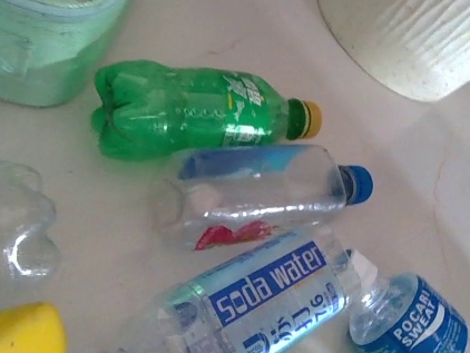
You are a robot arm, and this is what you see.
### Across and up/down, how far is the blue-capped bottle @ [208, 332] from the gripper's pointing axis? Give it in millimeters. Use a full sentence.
The sideways and vertical offset from the gripper's axis to the blue-capped bottle @ [208, 332] is 32 mm to the left and 85 mm down.

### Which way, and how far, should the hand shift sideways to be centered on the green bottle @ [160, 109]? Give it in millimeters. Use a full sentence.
The arm's lateral step to align the jaws with the green bottle @ [160, 109] is 68 mm to the left.

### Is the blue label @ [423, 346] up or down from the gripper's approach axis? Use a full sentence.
In the gripper's frame, the vertical direction toward the blue label @ [423, 346] is down.

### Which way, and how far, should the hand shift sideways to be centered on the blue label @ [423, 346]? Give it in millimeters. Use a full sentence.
The arm's lateral step to align the jaws with the blue label @ [423, 346] is 87 mm to the right.

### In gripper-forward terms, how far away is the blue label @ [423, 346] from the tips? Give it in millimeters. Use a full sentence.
The along-axis distance from the fingertips to the blue label @ [423, 346] works out to 118 mm.

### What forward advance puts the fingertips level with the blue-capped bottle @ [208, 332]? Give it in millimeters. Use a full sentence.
The remaining forward travel before the fingers are even with the blue-capped bottle @ [208, 332] is 77 mm.

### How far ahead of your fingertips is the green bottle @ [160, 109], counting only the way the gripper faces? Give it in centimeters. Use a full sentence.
Depth-wise, along the approach, the green bottle @ [160, 109] lies in front of the fingers by 16.9 cm.

